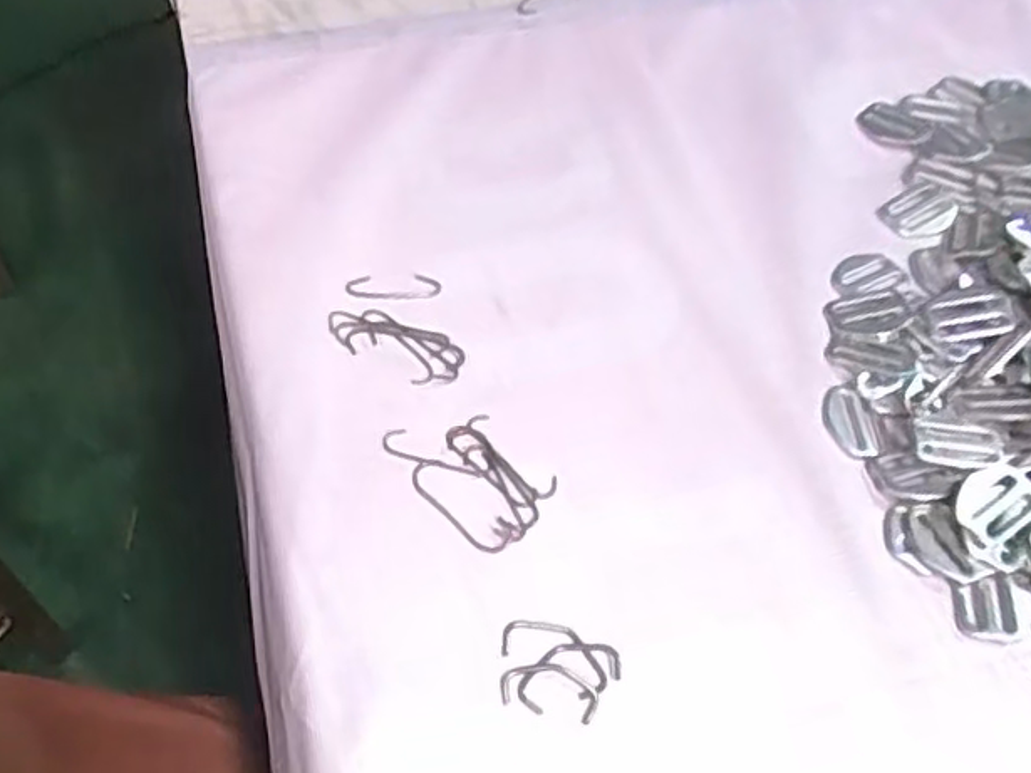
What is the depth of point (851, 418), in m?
0.377
